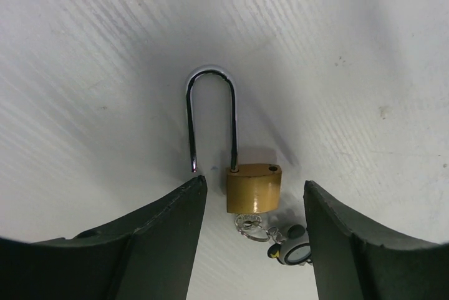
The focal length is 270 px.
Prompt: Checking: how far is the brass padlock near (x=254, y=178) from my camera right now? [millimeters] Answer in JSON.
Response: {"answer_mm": 140}

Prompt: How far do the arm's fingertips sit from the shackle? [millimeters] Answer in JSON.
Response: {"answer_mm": 65}

